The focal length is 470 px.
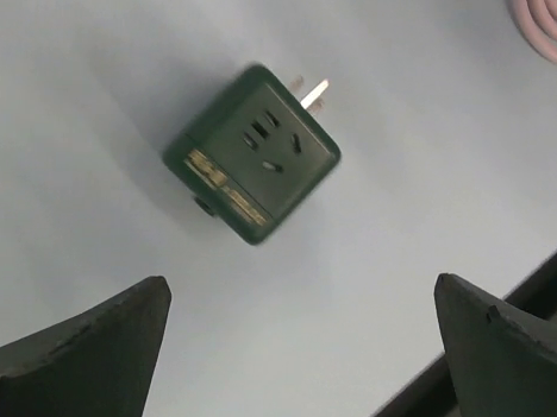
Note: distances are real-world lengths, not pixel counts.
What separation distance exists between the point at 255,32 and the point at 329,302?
150 mm

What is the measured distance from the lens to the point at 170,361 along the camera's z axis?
24.5cm

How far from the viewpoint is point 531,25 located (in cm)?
26.8

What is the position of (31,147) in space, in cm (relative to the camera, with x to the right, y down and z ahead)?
(-11.2, -2.8, 21.7)

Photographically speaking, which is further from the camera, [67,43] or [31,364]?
[67,43]

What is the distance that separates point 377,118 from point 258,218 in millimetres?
105

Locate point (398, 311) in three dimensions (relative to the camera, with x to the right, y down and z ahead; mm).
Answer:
(72, 62, 276)

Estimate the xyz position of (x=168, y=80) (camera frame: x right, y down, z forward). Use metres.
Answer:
(-0.053, -0.062, 0.228)

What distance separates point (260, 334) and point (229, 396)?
0.039 metres

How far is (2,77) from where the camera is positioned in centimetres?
21.1

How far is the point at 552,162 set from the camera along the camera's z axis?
29.2 cm

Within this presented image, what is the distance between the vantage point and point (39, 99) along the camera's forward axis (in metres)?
0.215

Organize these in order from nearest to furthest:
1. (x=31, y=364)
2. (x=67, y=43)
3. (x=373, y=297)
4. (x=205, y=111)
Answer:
(x=31, y=364) → (x=205, y=111) → (x=67, y=43) → (x=373, y=297)

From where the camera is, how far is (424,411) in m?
0.290

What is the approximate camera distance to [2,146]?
21.4cm

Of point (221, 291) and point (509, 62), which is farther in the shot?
point (509, 62)

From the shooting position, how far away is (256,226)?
19.2 centimetres

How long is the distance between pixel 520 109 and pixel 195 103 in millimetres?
196

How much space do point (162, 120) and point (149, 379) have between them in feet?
0.442

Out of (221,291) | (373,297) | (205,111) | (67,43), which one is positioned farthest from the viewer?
(373,297)

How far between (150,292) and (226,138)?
7.4 cm

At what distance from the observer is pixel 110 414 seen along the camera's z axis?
0.106m

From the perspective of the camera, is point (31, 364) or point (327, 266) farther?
point (327, 266)
